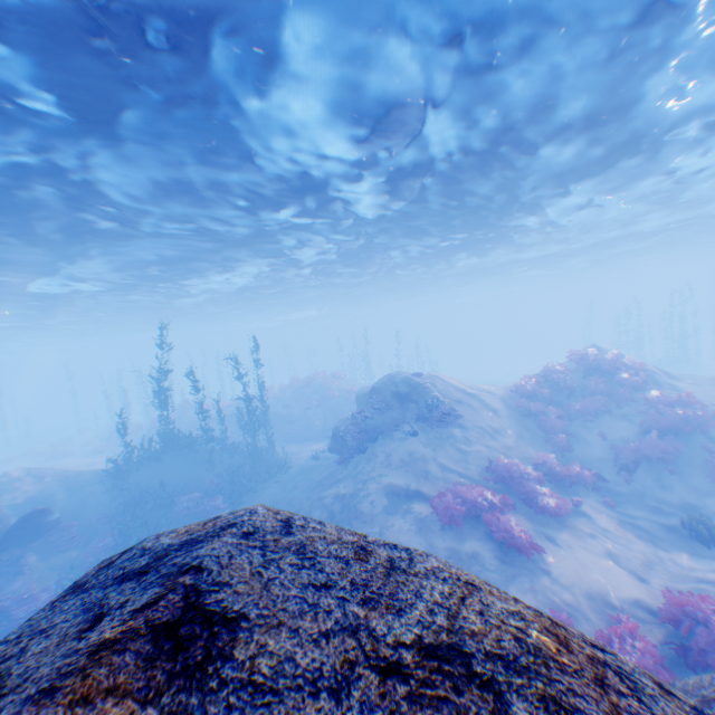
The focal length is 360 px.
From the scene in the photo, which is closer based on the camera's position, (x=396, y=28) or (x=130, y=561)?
(x=130, y=561)

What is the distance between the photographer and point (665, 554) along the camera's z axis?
1058cm

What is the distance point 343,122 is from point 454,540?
1248 cm

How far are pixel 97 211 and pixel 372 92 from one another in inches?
447

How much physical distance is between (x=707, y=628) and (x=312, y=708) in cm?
943

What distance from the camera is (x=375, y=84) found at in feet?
29.2

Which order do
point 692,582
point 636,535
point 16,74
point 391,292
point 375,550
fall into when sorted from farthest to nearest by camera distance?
point 391,292
point 636,535
point 692,582
point 16,74
point 375,550

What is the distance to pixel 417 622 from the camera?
167 cm

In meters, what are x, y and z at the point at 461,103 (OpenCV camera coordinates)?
(2.94, -7.16, 10.07)

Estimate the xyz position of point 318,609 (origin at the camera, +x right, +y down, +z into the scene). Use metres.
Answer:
(-0.18, 1.17, 1.66)

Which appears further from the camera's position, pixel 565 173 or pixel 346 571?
pixel 565 173

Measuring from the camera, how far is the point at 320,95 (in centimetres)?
902

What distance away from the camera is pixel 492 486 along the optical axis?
12.8 meters

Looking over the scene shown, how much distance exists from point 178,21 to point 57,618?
30.0 feet

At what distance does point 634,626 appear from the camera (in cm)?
738

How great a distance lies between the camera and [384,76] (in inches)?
341

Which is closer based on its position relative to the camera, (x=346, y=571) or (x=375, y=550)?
(x=346, y=571)

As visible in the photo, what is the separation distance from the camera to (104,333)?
50250 mm

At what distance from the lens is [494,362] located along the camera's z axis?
6644cm

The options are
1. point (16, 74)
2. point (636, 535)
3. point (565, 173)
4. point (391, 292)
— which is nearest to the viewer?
point (16, 74)

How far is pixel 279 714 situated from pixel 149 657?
555 mm

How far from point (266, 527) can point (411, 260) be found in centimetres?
2928

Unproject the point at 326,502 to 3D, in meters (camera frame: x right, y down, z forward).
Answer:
(-1.21, 5.69, 14.05)
